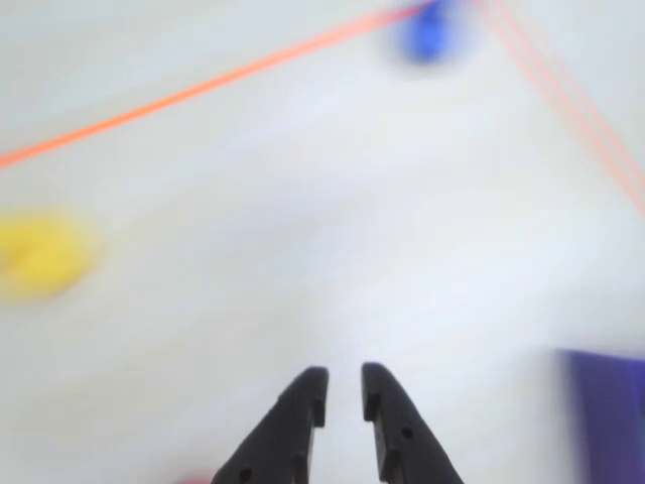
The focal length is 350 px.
distance from camera to the spot at (392, 65)? Measure in inches. Use a full sentence.
Answer:
The spot at (392, 65) has a depth from the camera of 12.2 inches.
Length of the straight line joining the spot at (392, 65) and the spot at (130, 51)? Measure in inches. Use a full sentence.
Answer:
From the spot at (392, 65) to the spot at (130, 51) it is 9.3 inches.
If you measured from the camera, would the spot at (199, 462) or the spot at (123, 289) be closer? Use a full sentence.
Answer:
Between the spot at (199, 462) and the spot at (123, 289), the one closer to the camera is the spot at (199, 462).
Find the depth of the spot at (229, 358). Measure in inches. Use a full sentence.
Answer:
From the look of it, the spot at (229, 358) is 9.2 inches from the camera.
Which sits further from the lens, the spot at (210, 250) or the spot at (130, 51)? Use a full sentence.
Answer:
Between the spot at (210, 250) and the spot at (130, 51), the one that lies farther from the camera is the spot at (130, 51).
At what distance from the camera does the spot at (439, 157) appear? Measure in inches. Use a full sentence.
Answer:
In camera coordinates, the spot at (439, 157) has a depth of 11.6 inches.
Work out how far the spot at (229, 358) is from the spot at (199, 462). Measure in inches. Use a full sentence.
Answer:
The real-world distance between the spot at (229, 358) and the spot at (199, 462) is approximately 2.4 inches.
